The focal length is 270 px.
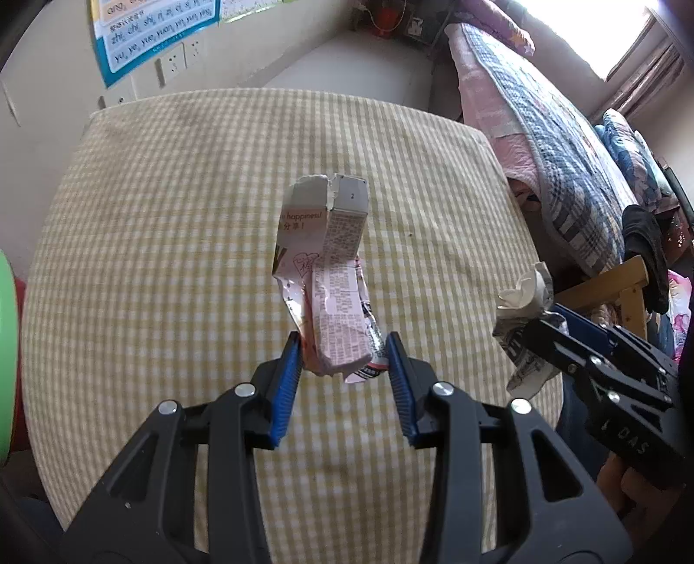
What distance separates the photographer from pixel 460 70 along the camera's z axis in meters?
0.628

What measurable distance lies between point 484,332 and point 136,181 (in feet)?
1.063

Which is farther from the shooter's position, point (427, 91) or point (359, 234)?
point (427, 91)

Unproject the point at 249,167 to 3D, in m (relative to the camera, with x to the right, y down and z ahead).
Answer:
(-0.079, -0.087, 0.199)

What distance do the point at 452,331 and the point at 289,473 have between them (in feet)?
0.509

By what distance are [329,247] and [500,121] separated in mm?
451

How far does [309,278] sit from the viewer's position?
0.405ft

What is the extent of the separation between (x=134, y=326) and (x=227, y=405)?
0.124 m

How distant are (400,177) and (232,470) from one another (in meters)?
0.247

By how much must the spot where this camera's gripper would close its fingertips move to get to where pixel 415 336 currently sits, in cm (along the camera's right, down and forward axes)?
(5.0, 1.1, 5.3)

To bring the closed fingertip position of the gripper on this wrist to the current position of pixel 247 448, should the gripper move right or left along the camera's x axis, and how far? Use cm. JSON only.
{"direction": "left", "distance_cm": 2.5}

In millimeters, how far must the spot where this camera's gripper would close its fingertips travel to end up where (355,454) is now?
83

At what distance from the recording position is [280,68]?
3.089 ft

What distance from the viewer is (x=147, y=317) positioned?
5.47 inches

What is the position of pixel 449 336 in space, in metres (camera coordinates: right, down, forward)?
(0.080, 0.048, 0.189)

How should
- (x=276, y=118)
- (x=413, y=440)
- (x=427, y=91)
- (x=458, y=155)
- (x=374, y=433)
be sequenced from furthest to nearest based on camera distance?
(x=427, y=91)
(x=458, y=155)
(x=276, y=118)
(x=374, y=433)
(x=413, y=440)

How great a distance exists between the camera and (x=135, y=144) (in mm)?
178

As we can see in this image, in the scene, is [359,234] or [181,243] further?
[181,243]

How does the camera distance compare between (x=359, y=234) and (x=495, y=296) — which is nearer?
(x=359, y=234)

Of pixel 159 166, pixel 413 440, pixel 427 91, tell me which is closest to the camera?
pixel 413 440

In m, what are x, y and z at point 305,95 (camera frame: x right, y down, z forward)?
(-0.045, -0.200, 0.250)

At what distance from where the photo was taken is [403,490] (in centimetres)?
13.8

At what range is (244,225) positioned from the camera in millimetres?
180

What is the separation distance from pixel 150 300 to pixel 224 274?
0.189 ft

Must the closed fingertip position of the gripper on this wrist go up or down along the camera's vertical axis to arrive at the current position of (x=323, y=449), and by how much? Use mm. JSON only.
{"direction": "down", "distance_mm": 76}

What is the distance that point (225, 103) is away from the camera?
22.0 centimetres

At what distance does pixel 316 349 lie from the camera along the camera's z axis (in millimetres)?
103
